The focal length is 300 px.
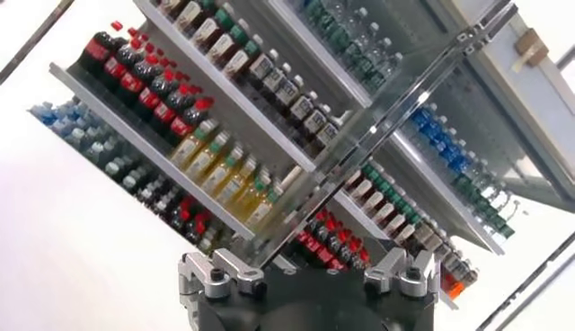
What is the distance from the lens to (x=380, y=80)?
1222 millimetres

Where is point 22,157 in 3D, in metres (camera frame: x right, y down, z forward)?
(-0.368, -0.018, 0.407)

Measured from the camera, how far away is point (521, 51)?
3.664 feet

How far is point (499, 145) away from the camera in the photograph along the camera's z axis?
1.514 meters

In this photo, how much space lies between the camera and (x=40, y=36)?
2.856ft

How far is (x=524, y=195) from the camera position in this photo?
64.91 inches

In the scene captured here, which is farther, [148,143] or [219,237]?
[219,237]

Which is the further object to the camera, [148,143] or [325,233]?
[325,233]

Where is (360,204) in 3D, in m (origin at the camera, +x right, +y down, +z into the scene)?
(0.316, 0.147, 1.280)

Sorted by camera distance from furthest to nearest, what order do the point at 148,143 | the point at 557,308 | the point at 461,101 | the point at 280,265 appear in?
the point at 557,308 > the point at 461,101 > the point at 280,265 > the point at 148,143

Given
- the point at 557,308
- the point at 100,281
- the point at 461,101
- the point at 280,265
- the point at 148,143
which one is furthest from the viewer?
the point at 557,308

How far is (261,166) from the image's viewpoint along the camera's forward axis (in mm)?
1265

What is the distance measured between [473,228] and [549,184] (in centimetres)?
50.2

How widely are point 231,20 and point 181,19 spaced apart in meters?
0.173

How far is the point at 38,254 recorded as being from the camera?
314 mm

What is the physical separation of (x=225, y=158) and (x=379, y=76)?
0.712 m

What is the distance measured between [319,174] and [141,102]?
2.226 feet

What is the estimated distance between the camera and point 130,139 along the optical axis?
1.034 m

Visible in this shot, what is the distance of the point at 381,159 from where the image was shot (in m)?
1.510

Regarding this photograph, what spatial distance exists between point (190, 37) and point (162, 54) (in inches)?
8.00

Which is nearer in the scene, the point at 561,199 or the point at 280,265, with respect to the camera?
the point at 280,265

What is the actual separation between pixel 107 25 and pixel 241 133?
852 mm

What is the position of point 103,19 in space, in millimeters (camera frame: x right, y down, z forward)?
(-901, -739, 1438)
